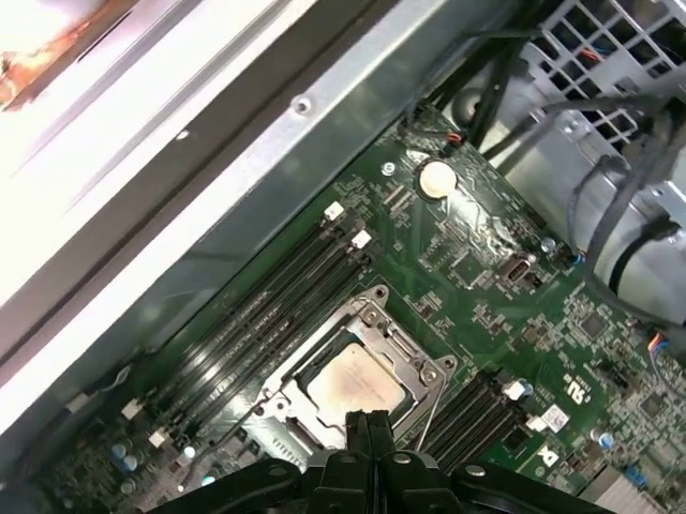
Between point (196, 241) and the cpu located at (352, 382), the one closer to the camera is point (196, 241).
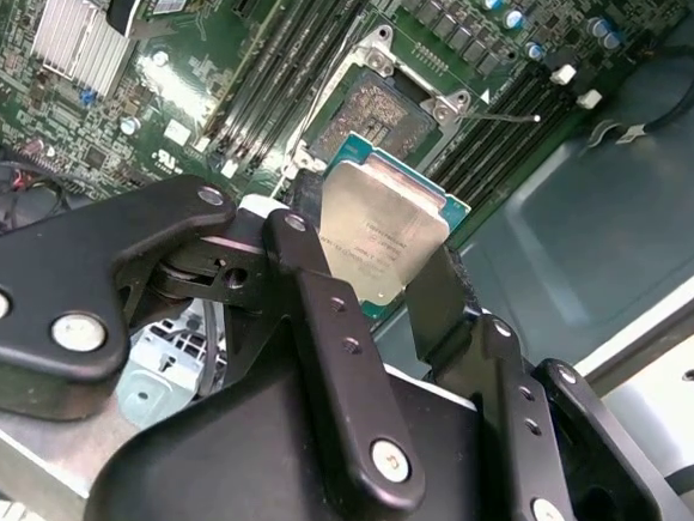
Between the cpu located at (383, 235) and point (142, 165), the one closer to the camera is the cpu located at (383, 235).
